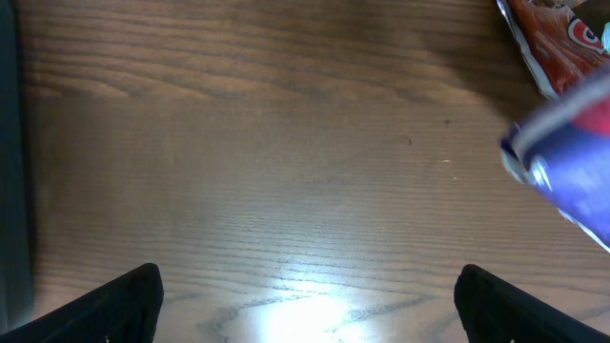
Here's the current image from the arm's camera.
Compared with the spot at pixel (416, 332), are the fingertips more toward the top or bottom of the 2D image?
top

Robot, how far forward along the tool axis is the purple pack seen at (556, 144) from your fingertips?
0.044 metres

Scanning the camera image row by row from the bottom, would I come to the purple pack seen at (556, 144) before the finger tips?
no

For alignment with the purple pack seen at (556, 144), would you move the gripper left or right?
right

